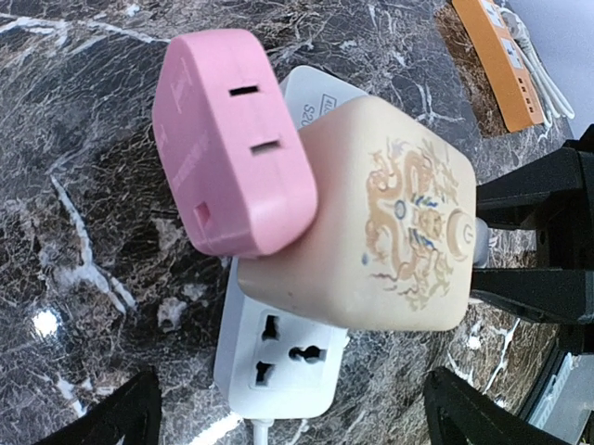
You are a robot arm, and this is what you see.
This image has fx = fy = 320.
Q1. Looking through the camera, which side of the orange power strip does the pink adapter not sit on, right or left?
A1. Right

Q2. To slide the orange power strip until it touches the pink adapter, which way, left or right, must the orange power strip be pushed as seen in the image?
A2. Left

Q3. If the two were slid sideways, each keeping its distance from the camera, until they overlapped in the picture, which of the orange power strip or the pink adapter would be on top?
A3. The pink adapter

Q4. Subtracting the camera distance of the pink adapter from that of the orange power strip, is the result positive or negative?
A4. Positive

